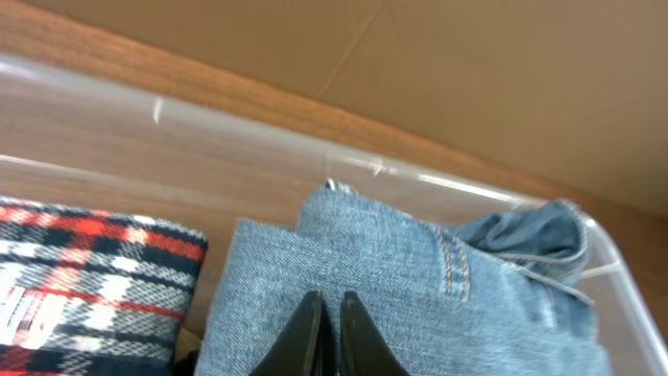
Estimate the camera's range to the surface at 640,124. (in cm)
38.3 centimetres
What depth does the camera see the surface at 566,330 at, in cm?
13.3 centimetres
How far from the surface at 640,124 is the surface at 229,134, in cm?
44.9 centimetres
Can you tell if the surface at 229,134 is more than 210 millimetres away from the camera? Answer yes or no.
yes
